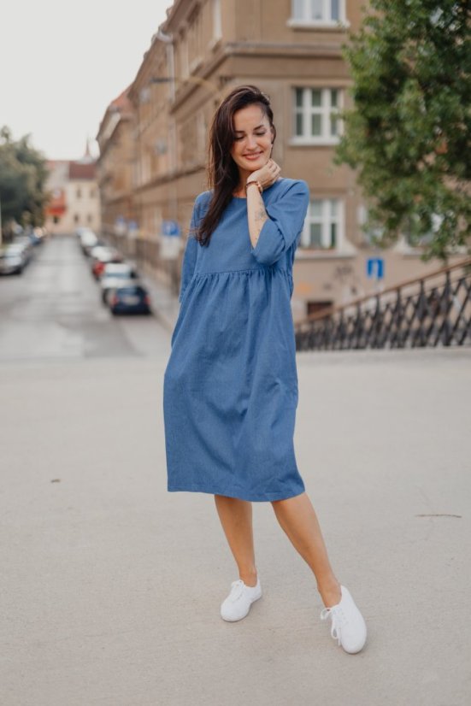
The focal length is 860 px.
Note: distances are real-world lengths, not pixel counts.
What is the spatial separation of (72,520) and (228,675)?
5.49ft

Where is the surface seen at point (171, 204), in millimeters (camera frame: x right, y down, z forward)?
(-3004, -6949, 40469)

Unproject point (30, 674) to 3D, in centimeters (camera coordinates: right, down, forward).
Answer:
(-65, 102, 273)

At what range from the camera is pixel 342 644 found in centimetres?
284

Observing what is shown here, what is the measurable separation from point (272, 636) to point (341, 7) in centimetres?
2636

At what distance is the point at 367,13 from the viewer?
11.4 meters

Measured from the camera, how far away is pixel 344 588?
300 centimetres

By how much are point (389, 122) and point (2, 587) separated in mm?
9859

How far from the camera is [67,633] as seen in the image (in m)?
3.00

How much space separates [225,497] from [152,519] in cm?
120

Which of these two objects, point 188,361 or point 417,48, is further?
point 417,48

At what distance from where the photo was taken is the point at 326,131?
1061 inches

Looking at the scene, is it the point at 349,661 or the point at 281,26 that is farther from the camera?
the point at 281,26

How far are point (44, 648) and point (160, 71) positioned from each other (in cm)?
4570

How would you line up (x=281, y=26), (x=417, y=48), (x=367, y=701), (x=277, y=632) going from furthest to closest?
(x=281, y=26) → (x=417, y=48) → (x=277, y=632) → (x=367, y=701)

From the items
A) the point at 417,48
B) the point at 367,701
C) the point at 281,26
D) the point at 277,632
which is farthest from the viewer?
the point at 281,26

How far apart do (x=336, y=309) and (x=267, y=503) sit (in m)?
13.1

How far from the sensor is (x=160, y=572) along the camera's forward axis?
11.6 ft

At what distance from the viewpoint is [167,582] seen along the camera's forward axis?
11.3 feet

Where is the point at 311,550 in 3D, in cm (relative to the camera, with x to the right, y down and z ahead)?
(26, 66, 290)

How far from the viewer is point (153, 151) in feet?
158

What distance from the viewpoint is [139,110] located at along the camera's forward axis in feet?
191
